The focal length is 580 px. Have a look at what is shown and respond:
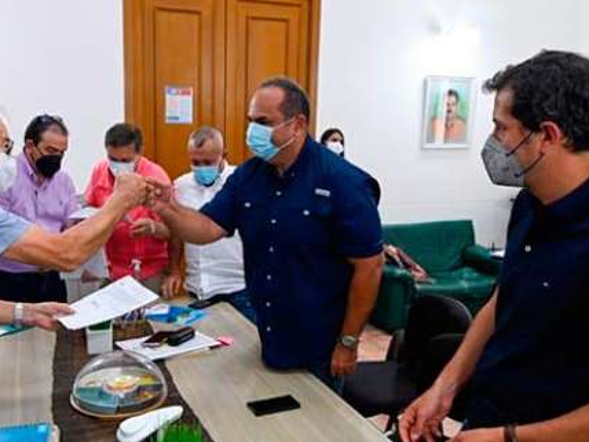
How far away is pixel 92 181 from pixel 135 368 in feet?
5.97

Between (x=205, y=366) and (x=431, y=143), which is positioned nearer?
(x=205, y=366)

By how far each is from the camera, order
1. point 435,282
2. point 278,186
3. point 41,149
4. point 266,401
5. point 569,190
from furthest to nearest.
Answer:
point 435,282
point 41,149
point 278,186
point 266,401
point 569,190

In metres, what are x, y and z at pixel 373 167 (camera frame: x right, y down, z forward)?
(0.69, -0.47, 5.30)

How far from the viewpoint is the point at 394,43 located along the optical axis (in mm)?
5199

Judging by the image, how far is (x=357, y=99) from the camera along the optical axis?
5145 mm

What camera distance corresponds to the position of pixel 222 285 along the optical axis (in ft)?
8.81

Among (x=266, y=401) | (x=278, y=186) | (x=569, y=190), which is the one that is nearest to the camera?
(x=569, y=190)

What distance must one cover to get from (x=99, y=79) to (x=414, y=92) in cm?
275

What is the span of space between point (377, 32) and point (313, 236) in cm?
368

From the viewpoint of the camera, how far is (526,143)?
47.7 inches

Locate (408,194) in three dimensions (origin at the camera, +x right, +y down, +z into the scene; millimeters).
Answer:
(1035, -236, 5520)

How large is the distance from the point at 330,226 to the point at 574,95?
2.95ft

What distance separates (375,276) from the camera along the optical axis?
1.93 metres

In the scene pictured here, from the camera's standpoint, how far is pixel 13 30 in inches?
152

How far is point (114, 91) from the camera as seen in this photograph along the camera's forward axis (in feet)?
13.8

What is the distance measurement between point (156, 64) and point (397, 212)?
8.32 feet

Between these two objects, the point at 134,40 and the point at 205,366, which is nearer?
the point at 205,366

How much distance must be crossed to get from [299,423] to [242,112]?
3555 mm

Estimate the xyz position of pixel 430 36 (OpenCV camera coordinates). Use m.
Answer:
(1.18, -1.62, 5.34)

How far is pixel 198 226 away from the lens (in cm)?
213

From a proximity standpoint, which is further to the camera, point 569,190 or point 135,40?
point 135,40

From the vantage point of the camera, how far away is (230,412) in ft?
5.05
